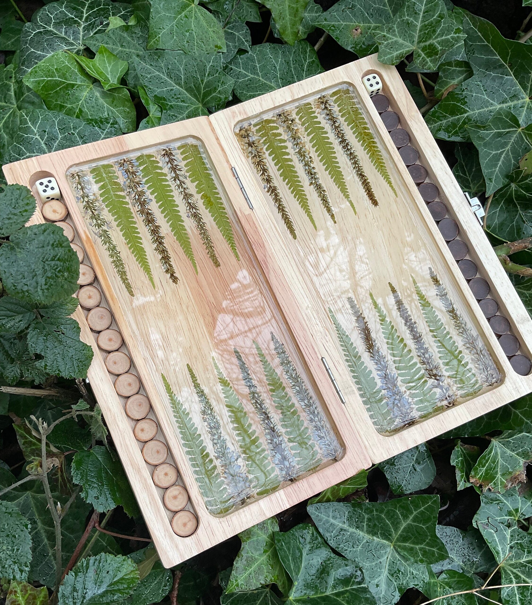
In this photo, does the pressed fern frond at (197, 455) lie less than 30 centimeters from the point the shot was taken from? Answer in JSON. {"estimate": false}
